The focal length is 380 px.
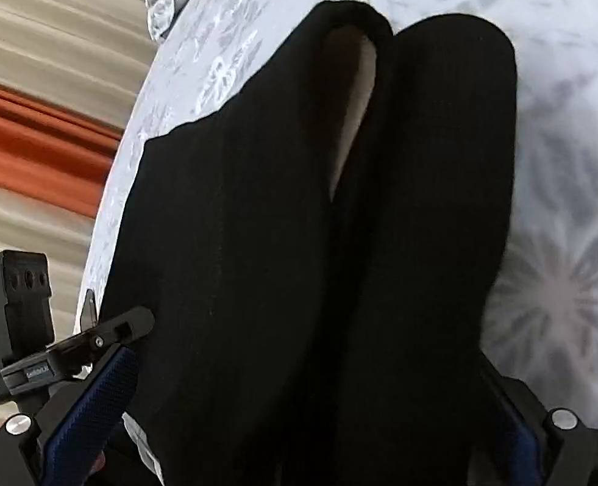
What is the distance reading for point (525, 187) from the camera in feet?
0.338

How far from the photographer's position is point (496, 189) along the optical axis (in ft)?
0.267

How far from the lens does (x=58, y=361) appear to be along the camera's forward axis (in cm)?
18.5

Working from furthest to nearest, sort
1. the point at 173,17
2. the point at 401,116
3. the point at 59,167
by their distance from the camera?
1. the point at 59,167
2. the point at 173,17
3. the point at 401,116

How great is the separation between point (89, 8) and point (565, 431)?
2.163 meters

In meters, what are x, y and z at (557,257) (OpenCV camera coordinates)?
(0.075, 0.005, 0.090)

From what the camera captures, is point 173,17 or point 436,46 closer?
point 436,46

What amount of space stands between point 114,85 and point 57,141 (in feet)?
1.381

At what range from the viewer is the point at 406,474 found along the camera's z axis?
75 mm

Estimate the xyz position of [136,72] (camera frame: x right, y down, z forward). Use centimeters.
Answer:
(-80.9, -84.6, 160.9)

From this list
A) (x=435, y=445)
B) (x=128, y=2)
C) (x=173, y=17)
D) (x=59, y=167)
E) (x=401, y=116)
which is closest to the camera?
(x=435, y=445)

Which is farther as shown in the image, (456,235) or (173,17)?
(173,17)

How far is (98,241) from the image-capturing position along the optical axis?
2.408 feet

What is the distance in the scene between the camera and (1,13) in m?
1.109

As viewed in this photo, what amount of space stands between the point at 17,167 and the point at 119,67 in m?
0.719

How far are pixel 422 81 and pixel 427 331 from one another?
66 millimetres

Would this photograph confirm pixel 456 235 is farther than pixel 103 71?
No

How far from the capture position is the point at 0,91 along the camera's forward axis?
1.127 metres

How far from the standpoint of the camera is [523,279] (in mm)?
97

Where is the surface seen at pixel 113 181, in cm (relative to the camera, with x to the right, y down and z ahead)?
(-43.9, -14.4, 80.3)

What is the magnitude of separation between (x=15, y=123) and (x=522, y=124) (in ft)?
5.684

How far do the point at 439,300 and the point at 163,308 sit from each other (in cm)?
19.4

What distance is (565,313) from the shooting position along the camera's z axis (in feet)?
0.275
